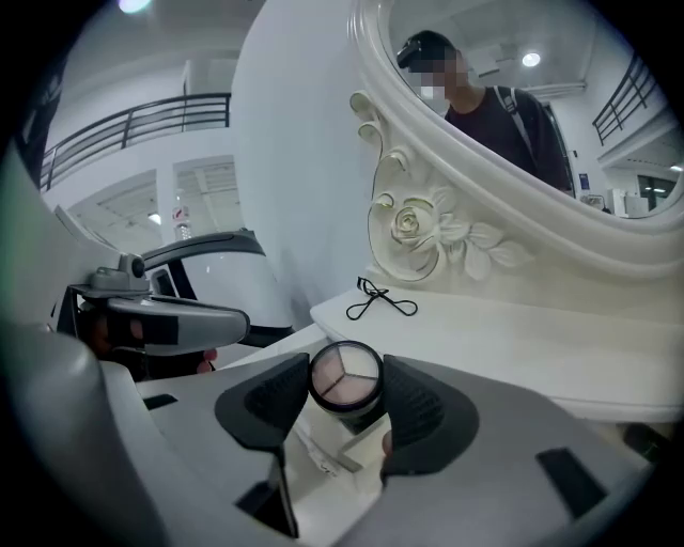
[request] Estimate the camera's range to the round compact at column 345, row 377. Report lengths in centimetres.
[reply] 8.8 cm
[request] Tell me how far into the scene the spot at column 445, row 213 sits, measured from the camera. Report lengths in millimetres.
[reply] 168 mm
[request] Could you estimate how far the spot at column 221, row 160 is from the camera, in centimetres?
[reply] 150.9 cm
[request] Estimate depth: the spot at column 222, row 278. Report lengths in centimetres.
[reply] 39.8 cm
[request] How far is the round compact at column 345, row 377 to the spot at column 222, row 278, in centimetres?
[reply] 47.3 cm
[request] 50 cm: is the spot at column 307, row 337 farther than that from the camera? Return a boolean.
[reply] false
